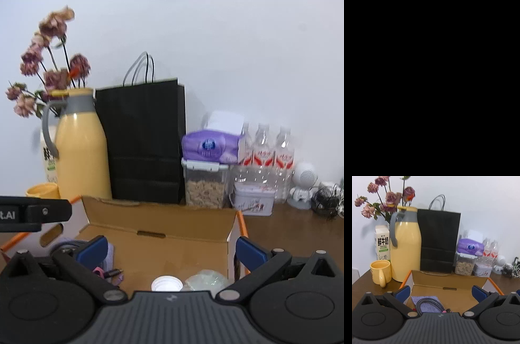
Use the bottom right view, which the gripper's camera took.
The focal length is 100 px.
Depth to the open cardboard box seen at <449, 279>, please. approx. 0.375m
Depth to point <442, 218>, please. approx. 0.448m
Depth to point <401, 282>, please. approx. 0.397m
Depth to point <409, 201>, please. approx. 0.377m
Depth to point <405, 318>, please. approx. 0.057m
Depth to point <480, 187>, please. approx. 0.458m
